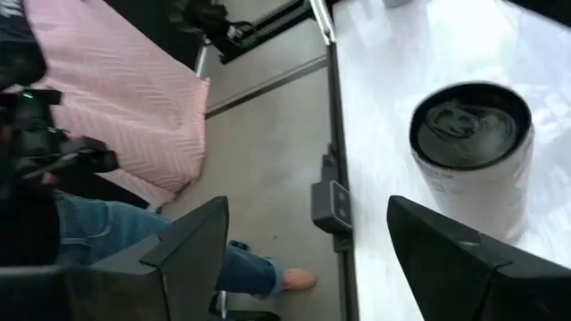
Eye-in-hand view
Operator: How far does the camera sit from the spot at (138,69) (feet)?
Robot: 6.6 feet
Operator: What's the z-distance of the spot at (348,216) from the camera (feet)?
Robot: 1.0 feet
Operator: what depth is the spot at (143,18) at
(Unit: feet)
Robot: 7.7 feet
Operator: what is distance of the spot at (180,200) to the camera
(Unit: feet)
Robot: 6.6 feet
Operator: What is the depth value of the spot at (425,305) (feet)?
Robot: 0.3 feet
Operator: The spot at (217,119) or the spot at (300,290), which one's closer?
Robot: The spot at (300,290)
